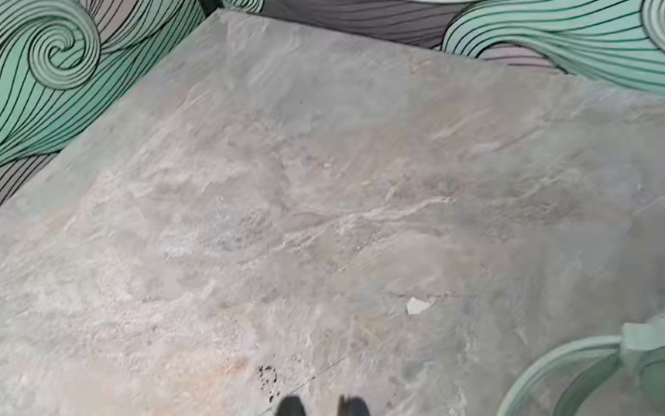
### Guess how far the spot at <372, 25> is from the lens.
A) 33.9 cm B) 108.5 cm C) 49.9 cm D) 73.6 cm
D

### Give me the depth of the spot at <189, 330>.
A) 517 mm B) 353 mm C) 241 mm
A

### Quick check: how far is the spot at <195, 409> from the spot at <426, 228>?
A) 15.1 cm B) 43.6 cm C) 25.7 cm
C

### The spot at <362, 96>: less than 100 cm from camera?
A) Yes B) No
A

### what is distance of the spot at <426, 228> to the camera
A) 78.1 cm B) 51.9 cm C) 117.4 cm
B

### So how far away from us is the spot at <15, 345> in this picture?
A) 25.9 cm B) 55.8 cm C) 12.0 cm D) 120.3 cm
B

